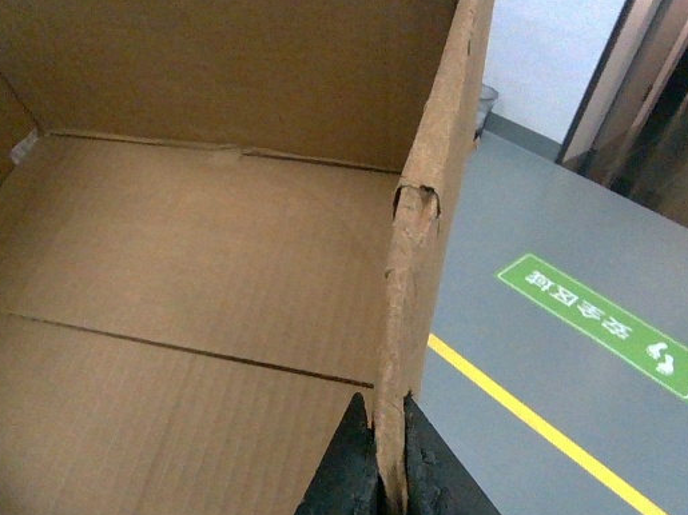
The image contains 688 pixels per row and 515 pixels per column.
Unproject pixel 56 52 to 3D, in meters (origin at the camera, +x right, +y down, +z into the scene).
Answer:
(-0.170, -0.121, 0.317)

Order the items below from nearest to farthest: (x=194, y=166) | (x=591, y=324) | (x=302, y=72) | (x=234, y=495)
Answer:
1. (x=234, y=495)
2. (x=302, y=72)
3. (x=194, y=166)
4. (x=591, y=324)

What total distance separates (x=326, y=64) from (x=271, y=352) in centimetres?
15.5

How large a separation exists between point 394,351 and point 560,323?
1912 millimetres

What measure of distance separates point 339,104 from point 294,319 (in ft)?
0.41

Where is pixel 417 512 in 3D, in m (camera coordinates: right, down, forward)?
(0.010, 0.035, 0.071)

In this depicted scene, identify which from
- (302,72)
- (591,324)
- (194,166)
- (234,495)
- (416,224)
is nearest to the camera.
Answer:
(416,224)

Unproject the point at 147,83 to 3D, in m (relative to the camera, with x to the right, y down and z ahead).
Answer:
(-0.119, -0.106, 0.326)

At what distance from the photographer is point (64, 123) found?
1.224ft

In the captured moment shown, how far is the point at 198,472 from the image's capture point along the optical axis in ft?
0.81

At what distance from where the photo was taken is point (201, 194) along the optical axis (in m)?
0.34

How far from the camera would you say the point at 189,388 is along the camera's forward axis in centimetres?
27.0

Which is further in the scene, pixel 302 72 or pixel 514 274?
pixel 514 274

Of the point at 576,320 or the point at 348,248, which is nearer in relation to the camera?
the point at 348,248

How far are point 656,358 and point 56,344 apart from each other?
6.302ft

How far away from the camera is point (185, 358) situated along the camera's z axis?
0.28 meters

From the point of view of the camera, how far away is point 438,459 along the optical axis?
0.08 meters

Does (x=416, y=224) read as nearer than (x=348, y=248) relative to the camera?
Yes

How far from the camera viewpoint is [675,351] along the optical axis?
1.81 meters

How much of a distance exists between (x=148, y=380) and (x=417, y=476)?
0.758ft

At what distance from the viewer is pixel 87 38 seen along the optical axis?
30.3 centimetres

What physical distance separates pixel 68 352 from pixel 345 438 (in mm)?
255

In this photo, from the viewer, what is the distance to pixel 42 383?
27.5 centimetres
